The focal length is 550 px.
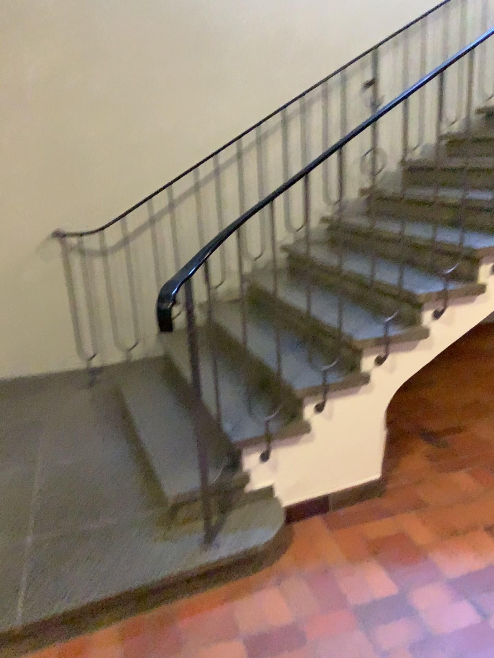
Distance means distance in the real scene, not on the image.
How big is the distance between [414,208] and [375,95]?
1.17 metres

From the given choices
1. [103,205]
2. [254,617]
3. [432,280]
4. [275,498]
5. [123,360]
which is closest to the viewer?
[254,617]

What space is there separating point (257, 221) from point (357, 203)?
740mm

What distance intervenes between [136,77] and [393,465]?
9.13ft

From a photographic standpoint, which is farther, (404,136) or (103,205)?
(404,136)

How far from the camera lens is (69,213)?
357 cm

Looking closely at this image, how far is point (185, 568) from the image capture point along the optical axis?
6.71 ft

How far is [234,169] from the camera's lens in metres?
3.80

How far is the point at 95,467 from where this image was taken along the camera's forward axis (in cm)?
269

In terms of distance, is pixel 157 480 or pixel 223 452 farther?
pixel 157 480

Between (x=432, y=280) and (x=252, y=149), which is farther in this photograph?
(x=252, y=149)

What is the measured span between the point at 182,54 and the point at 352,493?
2.83 metres

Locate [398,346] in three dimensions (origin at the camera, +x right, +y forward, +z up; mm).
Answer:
(683, 2455, -113)

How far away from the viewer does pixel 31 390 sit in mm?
3684

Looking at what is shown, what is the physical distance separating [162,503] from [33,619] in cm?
65

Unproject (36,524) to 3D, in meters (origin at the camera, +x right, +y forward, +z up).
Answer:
(-0.87, 2.28, -0.84)

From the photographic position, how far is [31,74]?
3.30 metres

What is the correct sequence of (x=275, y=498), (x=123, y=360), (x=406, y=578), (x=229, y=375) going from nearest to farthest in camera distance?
1. (x=406, y=578)
2. (x=275, y=498)
3. (x=229, y=375)
4. (x=123, y=360)

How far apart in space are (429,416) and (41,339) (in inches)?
102

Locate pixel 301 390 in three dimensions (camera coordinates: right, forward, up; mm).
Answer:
(232, 2309, -290)

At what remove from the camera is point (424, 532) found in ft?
7.70

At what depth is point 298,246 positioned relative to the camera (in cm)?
388

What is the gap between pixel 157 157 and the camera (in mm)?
3633
